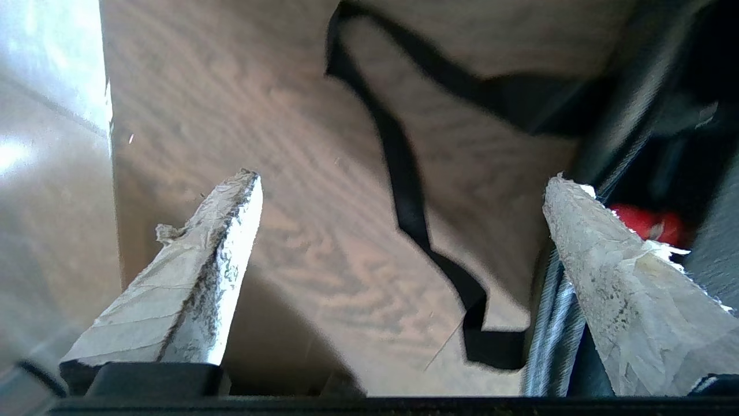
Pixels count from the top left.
<question>Which is the more distant of the point at (464, 29) and the point at (332, 198)?</question>
<answer>point at (332, 198)</answer>
<question>For the point at (310, 177) and the point at (288, 323), which is farther from the camera?</question>
<answer>point at (288, 323)</answer>
<question>Please report the distance between the lens and the black strap located at (404, 191). Answer in m. Round it. Number only.</question>
<answer>0.32</answer>
<question>Pick the farther one: the point at (21, 141) or the point at (119, 102).</question>
<answer>point at (21, 141)</answer>
<question>How much distance separates the camera from the point at (280, 283) (m)? Round it. Number only.</question>
<answer>0.44</answer>
